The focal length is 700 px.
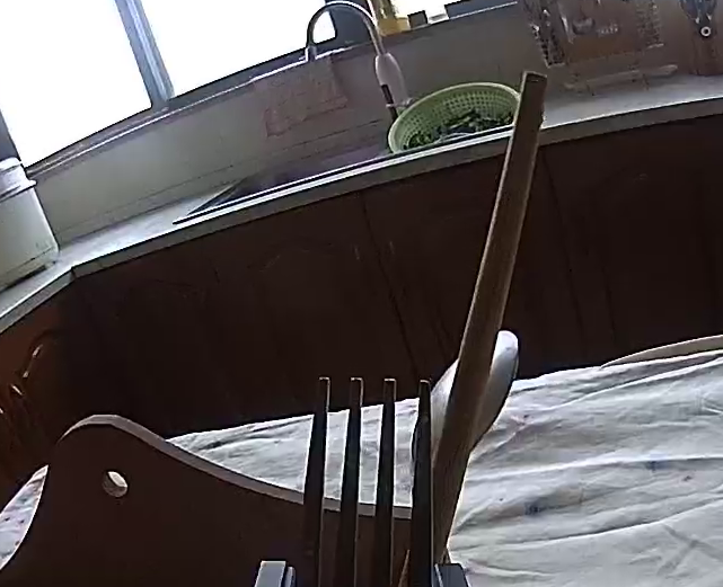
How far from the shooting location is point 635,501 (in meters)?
0.330

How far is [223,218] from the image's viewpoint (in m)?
1.408

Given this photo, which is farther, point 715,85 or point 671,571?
point 715,85

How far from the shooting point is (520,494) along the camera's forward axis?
36.5 centimetres

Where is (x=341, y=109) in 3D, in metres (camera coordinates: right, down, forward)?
(-0.053, -0.496, 1.827)

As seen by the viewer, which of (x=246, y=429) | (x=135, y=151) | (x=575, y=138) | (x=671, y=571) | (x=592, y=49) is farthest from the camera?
(x=135, y=151)

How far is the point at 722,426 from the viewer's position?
361 millimetres

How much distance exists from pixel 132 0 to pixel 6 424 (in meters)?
1.457

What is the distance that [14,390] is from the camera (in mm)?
1296

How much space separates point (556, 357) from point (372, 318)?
38.3 cm

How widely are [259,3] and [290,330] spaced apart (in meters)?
1.119

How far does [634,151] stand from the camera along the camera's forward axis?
1172mm

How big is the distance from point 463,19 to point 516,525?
5.184 ft

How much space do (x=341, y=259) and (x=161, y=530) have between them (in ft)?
4.072

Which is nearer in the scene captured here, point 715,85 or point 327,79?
point 715,85

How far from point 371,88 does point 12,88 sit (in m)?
1.388

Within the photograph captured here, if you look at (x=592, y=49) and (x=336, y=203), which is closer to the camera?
(x=336, y=203)

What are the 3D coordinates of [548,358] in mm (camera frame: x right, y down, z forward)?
(379, 126, 1371)

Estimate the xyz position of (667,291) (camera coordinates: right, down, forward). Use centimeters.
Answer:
(58.3, -1.9, 124.4)

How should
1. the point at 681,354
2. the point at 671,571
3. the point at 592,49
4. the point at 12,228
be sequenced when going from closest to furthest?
the point at 671,571 < the point at 681,354 < the point at 592,49 < the point at 12,228

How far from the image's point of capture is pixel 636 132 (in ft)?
3.798

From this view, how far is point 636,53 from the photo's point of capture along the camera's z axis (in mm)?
1452

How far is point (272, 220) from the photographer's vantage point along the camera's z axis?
1.387 meters
